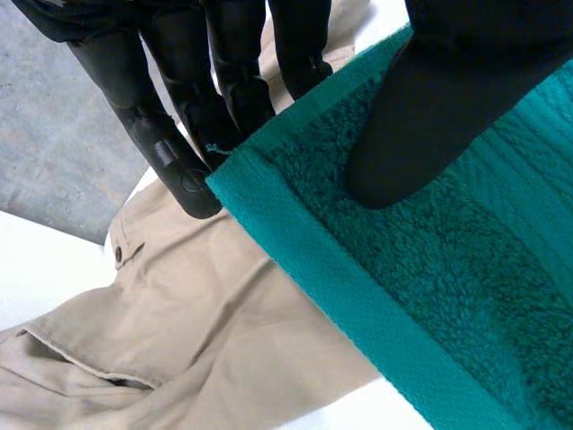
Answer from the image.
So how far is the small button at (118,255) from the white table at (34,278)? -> about 5.7 in
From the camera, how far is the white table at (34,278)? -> about 17.8 in
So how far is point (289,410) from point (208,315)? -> about 3.4 in
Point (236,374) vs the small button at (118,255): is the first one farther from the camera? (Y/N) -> N
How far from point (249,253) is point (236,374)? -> about 3.2 in
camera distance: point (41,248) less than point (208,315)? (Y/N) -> N
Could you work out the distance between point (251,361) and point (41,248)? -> about 17.0 in
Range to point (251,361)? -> about 8.7 in
